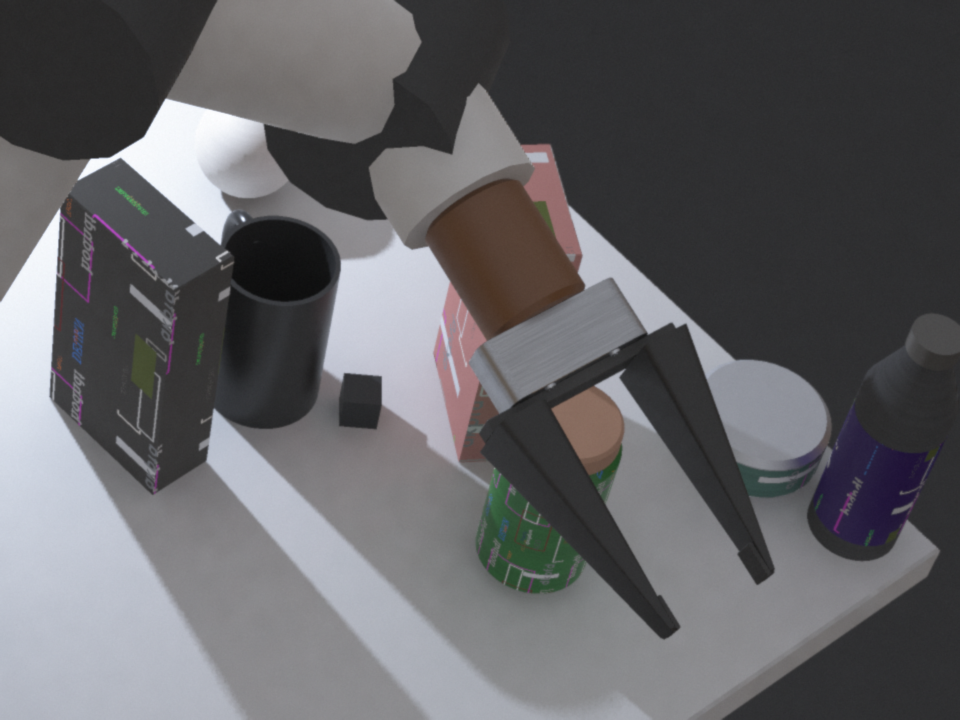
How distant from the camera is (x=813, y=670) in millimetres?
2468

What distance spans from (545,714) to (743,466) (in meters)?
0.203

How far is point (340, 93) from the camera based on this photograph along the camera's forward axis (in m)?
1.010

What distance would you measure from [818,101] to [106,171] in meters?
1.850

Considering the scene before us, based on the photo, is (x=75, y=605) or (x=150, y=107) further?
(x=75, y=605)

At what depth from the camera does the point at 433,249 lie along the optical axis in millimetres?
1081

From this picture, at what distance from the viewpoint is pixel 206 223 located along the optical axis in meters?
1.537

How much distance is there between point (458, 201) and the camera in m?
1.068

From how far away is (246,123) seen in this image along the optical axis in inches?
59.43

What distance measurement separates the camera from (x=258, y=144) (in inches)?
59.42

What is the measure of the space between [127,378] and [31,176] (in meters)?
0.419

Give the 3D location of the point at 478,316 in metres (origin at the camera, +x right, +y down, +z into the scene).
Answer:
(-0.001, -0.019, 1.071)

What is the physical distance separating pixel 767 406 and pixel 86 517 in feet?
1.329

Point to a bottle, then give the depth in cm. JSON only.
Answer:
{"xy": [888, 444], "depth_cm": 136.9}

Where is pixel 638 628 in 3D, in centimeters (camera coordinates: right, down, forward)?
(8.9, 15.1, 138.7)

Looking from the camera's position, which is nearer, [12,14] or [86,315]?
[12,14]

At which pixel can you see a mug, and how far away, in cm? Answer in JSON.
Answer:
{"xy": [275, 333], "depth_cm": 137.4}

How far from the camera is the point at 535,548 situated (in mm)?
1353

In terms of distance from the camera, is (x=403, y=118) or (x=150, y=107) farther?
(x=403, y=118)
